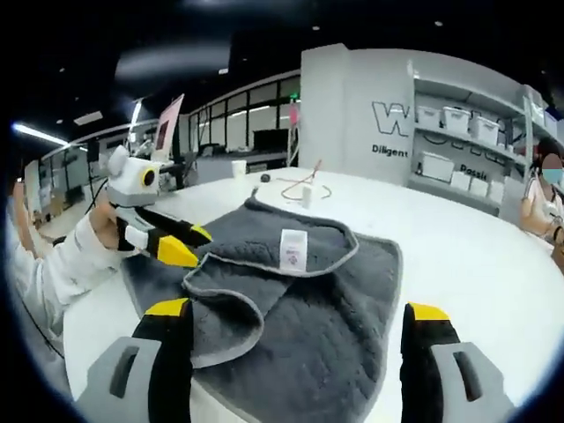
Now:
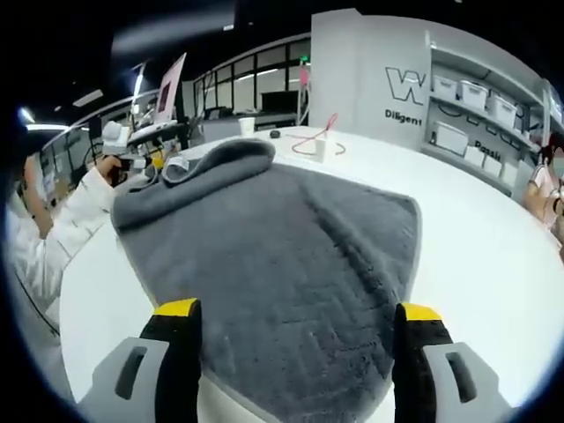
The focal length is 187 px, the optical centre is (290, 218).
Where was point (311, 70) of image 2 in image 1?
[301, 108]
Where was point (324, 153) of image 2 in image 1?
[310, 200]
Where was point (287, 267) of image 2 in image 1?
[281, 312]
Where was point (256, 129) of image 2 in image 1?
[247, 171]
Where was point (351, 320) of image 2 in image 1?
[336, 353]
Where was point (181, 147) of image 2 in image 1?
[176, 184]
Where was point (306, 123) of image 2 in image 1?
[296, 163]
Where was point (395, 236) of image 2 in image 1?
[376, 279]
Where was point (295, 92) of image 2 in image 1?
[286, 131]
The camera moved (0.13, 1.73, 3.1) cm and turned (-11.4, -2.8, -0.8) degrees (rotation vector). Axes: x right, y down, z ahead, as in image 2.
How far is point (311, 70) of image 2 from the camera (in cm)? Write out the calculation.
In image 1: (301, 108)
Lens distortion: too large to triangulate
Depth by eye ≈ 206.0 cm
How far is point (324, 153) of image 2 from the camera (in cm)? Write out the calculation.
In image 1: (310, 200)
Lens distortion: small
With the camera's turn undone = (310, 200) rotated by (11.4, 2.8, 0.8) degrees = (321, 161)
Parallax in y = 161 - 153 = 8 px, too small to triangulate
Depth by eye ≈ 41.4 cm
